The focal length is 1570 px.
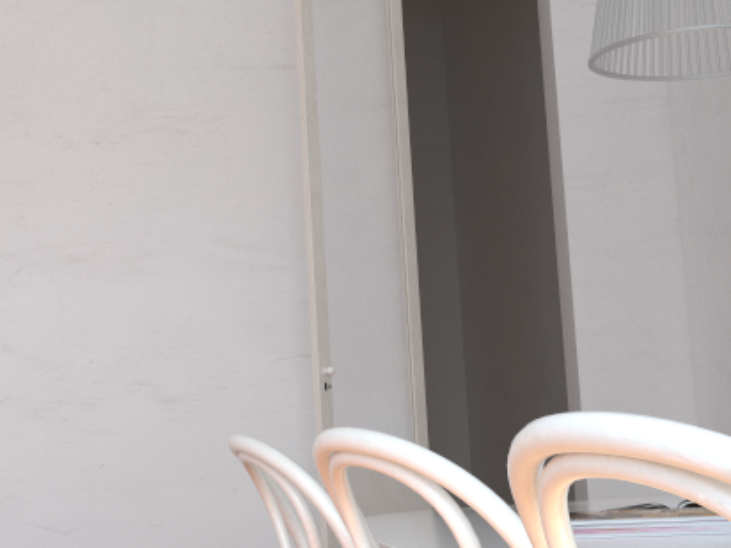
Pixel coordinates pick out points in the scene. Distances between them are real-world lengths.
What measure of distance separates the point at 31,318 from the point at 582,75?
168 centimetres

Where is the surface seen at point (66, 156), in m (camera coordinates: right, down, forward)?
(-0.79, -0.31, 4.10)

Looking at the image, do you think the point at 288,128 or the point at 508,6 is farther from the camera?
the point at 508,6

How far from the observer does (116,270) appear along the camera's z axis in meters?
4.10

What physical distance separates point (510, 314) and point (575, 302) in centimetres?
160

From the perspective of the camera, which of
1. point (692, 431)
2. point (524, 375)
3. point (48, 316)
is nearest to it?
point (692, 431)

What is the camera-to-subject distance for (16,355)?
13.2 feet

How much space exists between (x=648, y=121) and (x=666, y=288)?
18.7 inches

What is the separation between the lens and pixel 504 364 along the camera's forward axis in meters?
6.05

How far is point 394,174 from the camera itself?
4241 mm

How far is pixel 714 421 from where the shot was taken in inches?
170

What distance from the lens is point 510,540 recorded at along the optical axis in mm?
1340

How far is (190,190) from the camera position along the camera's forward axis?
164 inches

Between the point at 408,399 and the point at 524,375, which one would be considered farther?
the point at 524,375

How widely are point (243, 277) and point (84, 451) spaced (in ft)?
2.01

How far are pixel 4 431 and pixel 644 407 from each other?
1.73 metres

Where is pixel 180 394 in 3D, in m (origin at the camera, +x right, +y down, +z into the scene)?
(-0.48, 0.31, 4.10)

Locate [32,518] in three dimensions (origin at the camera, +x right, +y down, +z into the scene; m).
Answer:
(-0.84, 0.62, 3.99)

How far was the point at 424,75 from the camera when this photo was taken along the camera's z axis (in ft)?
21.9

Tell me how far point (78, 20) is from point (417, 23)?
2.77 metres

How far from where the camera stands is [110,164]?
4.13 meters

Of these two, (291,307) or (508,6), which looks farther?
(508,6)

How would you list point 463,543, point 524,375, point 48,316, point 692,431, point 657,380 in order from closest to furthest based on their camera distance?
1. point 692,431
2. point 463,543
3. point 48,316
4. point 657,380
5. point 524,375
